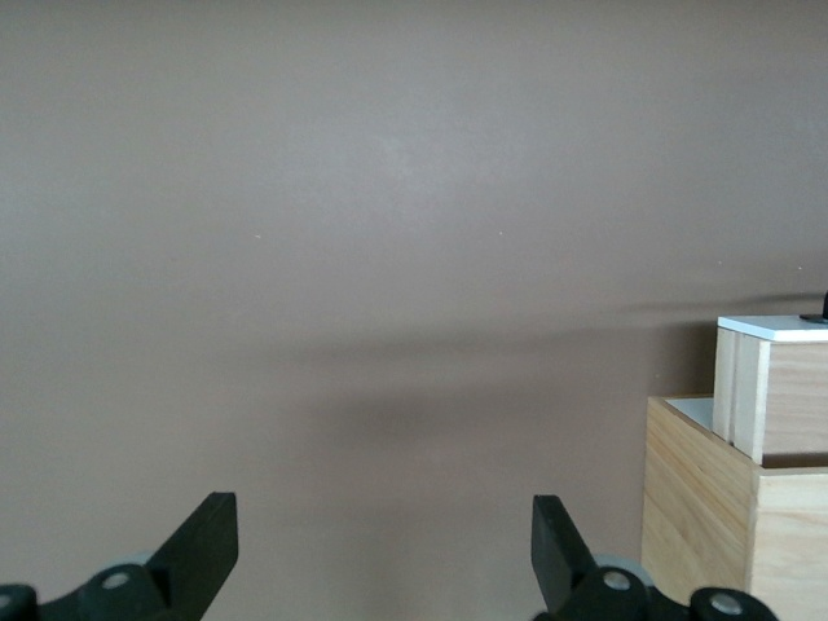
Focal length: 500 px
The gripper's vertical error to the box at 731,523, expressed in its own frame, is 0.15 meters down.
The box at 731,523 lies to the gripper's right.
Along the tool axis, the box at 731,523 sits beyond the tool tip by 0.27 meters.
